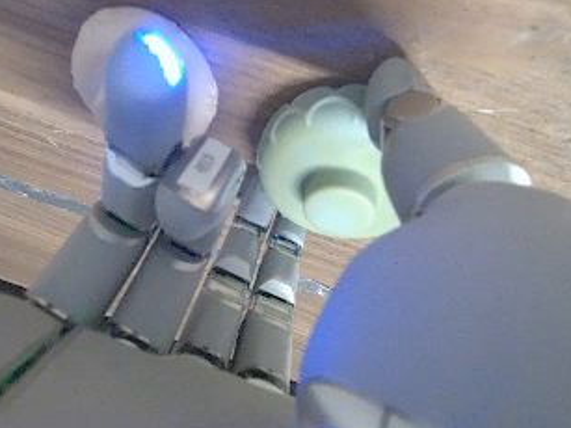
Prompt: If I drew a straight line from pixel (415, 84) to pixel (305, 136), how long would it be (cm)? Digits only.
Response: 2.8

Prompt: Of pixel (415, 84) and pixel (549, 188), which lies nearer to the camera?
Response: pixel (415, 84)

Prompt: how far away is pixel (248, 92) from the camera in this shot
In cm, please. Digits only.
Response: 12.5

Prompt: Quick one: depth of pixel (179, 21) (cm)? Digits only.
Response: 11.3

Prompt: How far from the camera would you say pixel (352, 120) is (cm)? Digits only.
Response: 11.2

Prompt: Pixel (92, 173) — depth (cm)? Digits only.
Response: 17.4

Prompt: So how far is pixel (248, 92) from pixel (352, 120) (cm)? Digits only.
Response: 3.2

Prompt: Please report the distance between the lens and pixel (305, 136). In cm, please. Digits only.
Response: 11.5

